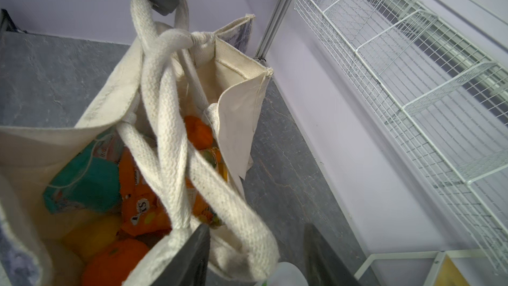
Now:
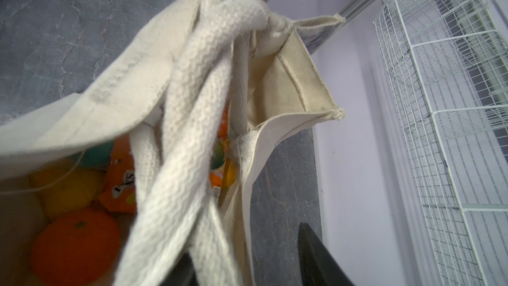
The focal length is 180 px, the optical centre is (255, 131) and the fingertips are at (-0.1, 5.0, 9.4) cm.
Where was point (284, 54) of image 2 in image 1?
[219, 57]
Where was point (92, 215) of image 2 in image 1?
[121, 242]
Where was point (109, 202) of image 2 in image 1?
[131, 229]
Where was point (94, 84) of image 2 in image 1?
[85, 112]
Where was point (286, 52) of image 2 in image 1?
[219, 55]
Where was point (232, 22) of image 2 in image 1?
[163, 48]
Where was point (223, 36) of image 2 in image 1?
[160, 57]
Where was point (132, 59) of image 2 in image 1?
[107, 91]
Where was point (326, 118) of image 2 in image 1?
[263, 79]
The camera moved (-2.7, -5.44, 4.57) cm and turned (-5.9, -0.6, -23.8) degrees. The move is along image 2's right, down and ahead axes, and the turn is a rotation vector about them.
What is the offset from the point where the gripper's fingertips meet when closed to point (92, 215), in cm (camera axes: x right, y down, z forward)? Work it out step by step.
Match in image 1: (121, 242)
Lens distortion: small
Without the rotation = (121, 242) rotated by (5.9, 0.6, 23.8) degrees = (101, 159)
Parallax in y = 159 - 215 = -56 px
Pixels from centre = 159 - 131 = 28 px
Depth = (focal length · move down - pixels from centre · move ahead) / parallax = (180 · (-5.44) - 28 · 4.57) / (-56) = (-979.2 - 127.96) / (-56) = -1107.16 / (-56) = 19.8 cm
Right of the camera ≈ -18.0 cm
Down from the camera ≈ 8.7 cm
From the fingertips = (right, down, depth) - fingertips = (-18.0, 8.7, 19.8) - (-0.1, 5.0, 9.4) = (-17.9, 3.7, 10.4) cm
If I closed now, would that point be between the fingertips? no
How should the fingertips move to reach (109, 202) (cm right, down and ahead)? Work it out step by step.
Match in image 1: (131, 229)
Lens distortion: small
Without the rotation = (131, 229) rotated by (5.9, 0.6, 23.8) degrees = (114, 152)
Parallax in y = 152 - 202 = -50 px
Pixels from centre = 152 - 131 = 21 px
Depth = (focal length · move down - pixels from centre · move ahead) / parallax = (180 · (-5.44) - 21 · 4.57) / (-50) = (-979.2 - 95.97) / (-50) = -1075.17 / (-50) = 21.5 cm
Right of the camera ≈ -17.5 cm
Down from the camera ≈ 8.1 cm
From the fingertips = (right, down, depth) - fingertips = (-17.5, 8.1, 21.5) - (-0.1, 5.0, 9.4) = (-17.4, 3.1, 12.1) cm
If I closed now, would that point be between the fingertips? no
